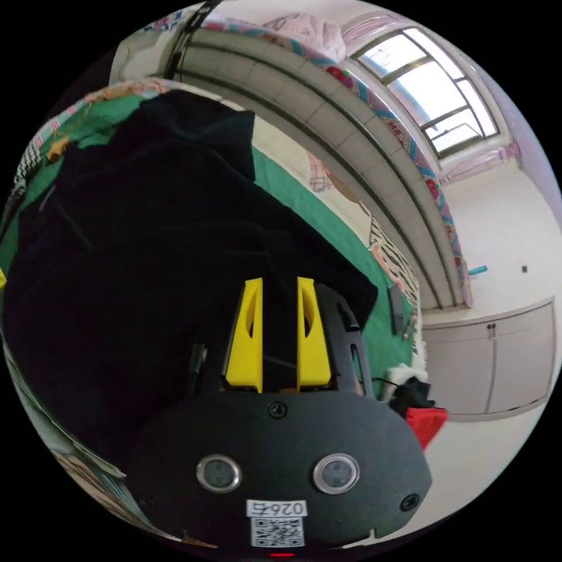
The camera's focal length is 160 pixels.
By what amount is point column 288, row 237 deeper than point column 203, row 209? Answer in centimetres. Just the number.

8.9

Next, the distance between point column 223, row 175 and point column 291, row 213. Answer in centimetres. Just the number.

15.5

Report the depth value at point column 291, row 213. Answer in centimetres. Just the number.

32.5

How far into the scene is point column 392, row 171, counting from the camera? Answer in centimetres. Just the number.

81.6

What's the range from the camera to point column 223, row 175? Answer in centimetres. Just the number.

23.2

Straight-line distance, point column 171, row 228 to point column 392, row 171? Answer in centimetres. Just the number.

131.0

